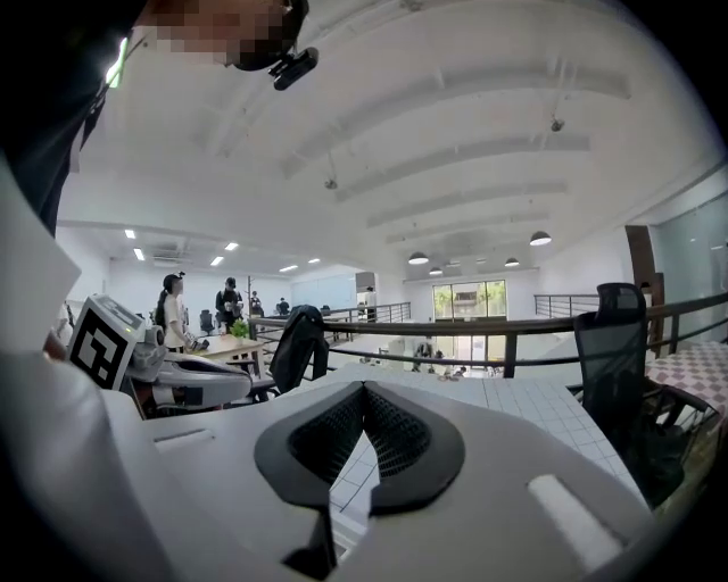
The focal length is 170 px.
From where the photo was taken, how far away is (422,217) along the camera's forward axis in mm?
4267

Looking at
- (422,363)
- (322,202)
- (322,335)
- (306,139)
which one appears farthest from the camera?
(322,202)

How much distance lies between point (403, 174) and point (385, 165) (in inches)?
15.55

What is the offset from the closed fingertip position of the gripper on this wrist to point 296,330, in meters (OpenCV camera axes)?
(-0.464, 0.192, 1.049)

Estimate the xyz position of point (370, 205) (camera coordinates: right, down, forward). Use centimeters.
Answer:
(16.7, -216.9, 384.8)

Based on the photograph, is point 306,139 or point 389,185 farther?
point 389,185

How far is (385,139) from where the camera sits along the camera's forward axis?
2.10 m

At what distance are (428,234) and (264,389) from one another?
17.169 feet

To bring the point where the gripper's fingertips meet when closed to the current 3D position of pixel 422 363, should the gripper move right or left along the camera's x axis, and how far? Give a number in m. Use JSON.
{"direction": "right", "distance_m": 0.375}

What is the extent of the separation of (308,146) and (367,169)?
3.778 feet

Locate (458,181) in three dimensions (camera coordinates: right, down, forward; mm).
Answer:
(1995, -2386, 2936)

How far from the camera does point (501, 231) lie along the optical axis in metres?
4.23

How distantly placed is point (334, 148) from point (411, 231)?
338.8 cm

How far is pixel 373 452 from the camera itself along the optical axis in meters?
0.37

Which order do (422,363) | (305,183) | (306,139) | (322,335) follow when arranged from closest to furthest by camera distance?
1. (422,363)
2. (322,335)
3. (306,139)
4. (305,183)

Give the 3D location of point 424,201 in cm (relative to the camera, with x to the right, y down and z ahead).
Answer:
(150.0, -228.8, 376.5)

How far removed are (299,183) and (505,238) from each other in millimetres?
6013

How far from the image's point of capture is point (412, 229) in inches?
190.70

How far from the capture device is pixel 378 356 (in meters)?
1.18

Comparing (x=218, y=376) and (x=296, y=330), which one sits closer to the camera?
(x=218, y=376)

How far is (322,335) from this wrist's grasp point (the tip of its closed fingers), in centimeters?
117.4

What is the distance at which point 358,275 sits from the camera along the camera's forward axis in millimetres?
6162

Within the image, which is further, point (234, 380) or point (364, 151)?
point (364, 151)

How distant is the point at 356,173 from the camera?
2819mm

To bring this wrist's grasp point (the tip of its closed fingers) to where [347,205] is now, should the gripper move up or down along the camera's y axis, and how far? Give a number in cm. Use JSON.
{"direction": "up", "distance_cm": 220.0}

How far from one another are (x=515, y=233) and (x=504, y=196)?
6.739 ft

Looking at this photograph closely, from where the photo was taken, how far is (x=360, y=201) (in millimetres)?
3688
